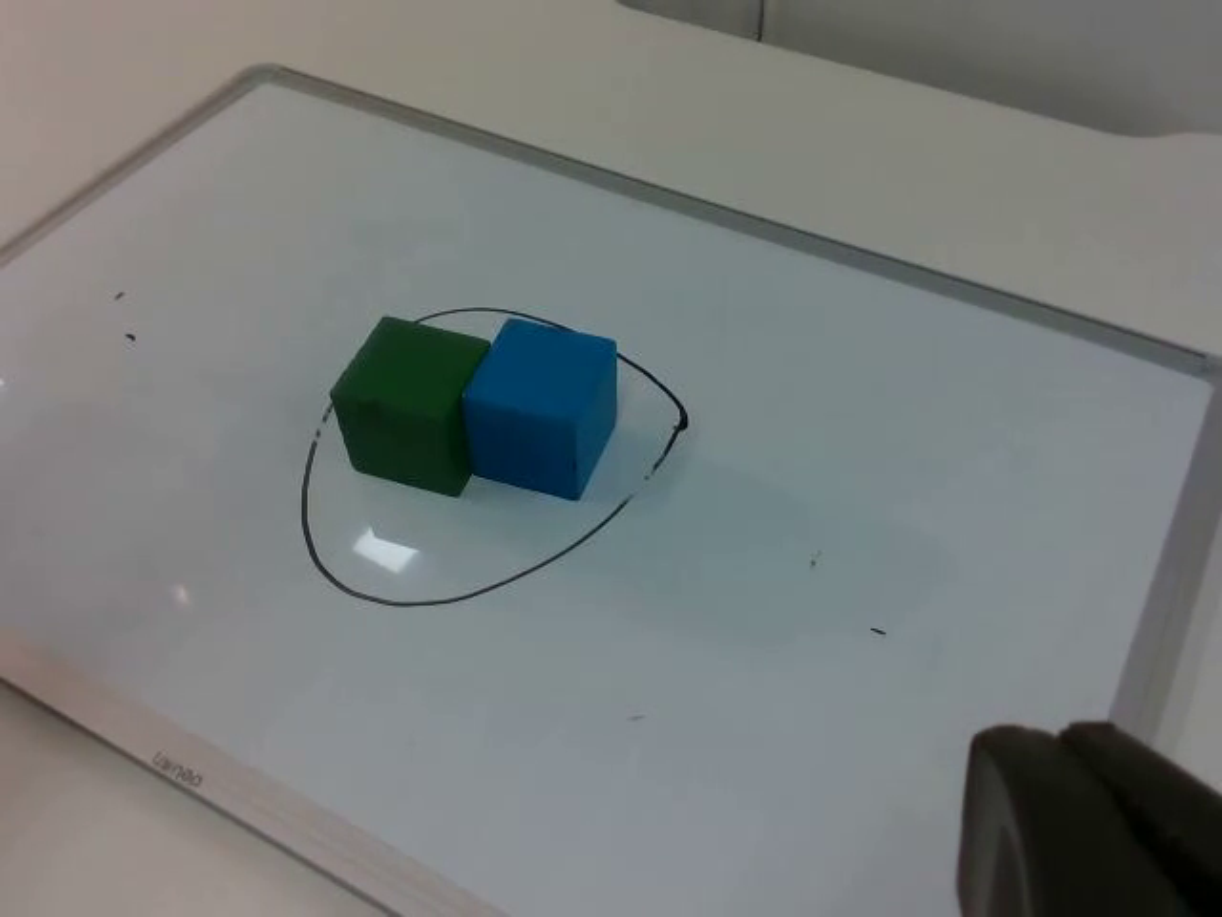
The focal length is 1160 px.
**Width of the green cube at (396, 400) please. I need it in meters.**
0.053 meters

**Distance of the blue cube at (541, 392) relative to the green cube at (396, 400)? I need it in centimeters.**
5.7 centimeters

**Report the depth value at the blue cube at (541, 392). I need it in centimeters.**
45.9 centimeters

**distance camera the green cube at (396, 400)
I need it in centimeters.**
45.8 centimeters

